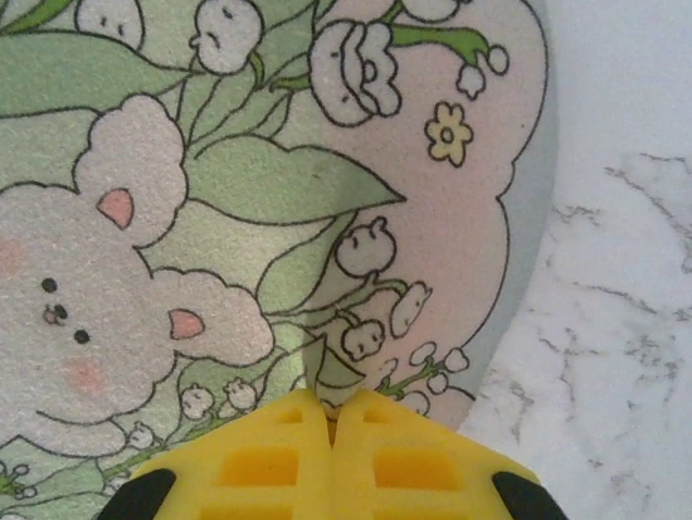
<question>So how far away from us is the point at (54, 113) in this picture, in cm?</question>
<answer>Close to 8.1 centimeters.</answer>
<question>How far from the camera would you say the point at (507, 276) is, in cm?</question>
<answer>That's 9.8 centimeters.</answer>
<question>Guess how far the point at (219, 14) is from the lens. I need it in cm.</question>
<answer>Close to 8.1 centimeters.</answer>
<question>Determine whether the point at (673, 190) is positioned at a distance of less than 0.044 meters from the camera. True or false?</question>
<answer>False.</answer>
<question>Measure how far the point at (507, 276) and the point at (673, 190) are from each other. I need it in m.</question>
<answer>Estimated: 0.036 meters.</answer>
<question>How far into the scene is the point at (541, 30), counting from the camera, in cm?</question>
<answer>That's 8.6 centimeters.</answer>
